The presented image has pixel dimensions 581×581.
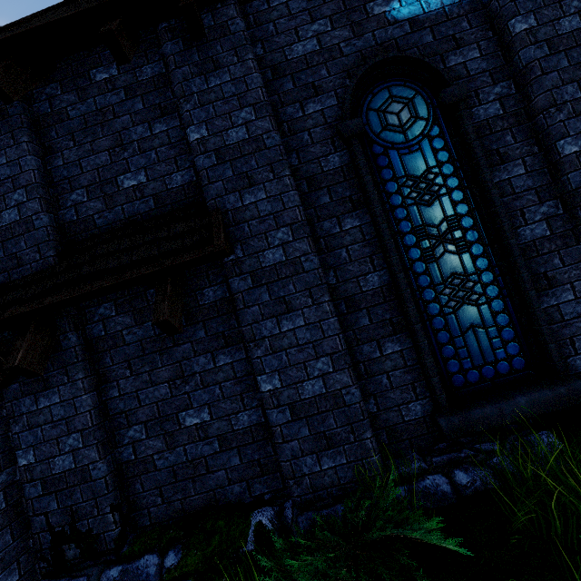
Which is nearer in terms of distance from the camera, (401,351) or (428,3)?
(401,351)

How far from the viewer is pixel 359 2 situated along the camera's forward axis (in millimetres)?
3602

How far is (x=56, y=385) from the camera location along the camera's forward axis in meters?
3.29

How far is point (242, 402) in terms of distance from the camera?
11.0 ft

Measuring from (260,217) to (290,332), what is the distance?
4.37 ft

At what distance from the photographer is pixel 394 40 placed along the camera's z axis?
354cm

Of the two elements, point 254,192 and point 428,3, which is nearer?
point 254,192

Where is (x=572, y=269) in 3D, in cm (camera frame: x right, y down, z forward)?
(313, -24, 322)

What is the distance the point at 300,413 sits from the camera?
10.2 ft

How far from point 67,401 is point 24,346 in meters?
0.80

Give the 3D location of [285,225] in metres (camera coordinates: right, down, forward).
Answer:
(-0.06, -0.73, 3.25)

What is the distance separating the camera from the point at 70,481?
10.5ft

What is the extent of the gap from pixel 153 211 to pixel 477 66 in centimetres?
425

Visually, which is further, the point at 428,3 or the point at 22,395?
the point at 428,3

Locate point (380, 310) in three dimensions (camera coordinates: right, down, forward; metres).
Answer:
(1.03, 0.22, 3.33)

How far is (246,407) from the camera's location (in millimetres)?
3344

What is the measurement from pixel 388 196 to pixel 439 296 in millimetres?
1302

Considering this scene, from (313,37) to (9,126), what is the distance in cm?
390

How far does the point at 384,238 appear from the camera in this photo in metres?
3.27

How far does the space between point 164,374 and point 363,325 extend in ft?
7.87

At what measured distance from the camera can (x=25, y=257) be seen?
11.2 ft
